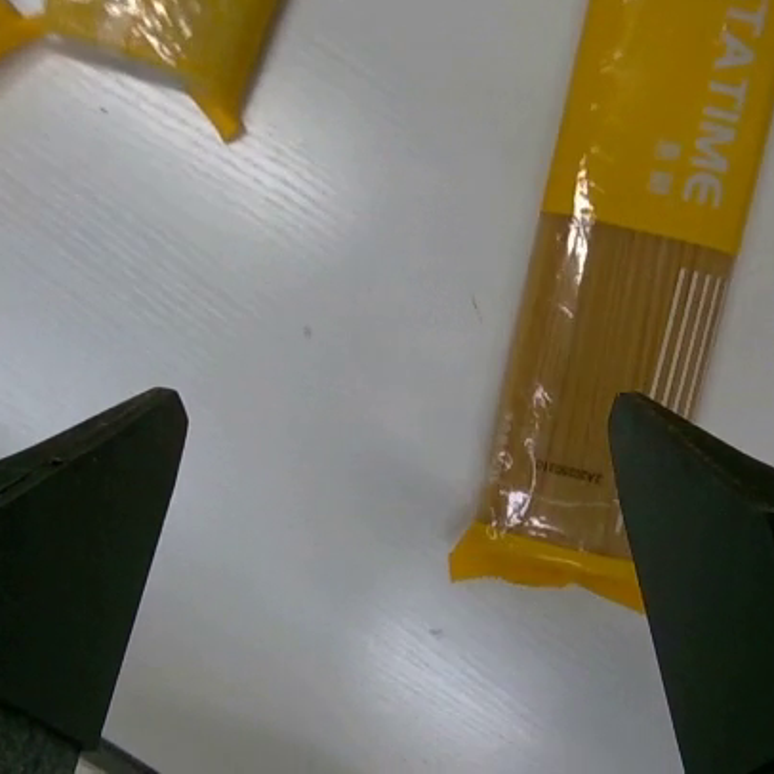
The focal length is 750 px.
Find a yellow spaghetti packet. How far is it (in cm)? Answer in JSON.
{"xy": [692, 10], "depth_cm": 29.3}
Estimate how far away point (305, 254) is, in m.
0.32
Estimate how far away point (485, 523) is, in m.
0.30
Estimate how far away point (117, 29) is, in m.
0.29
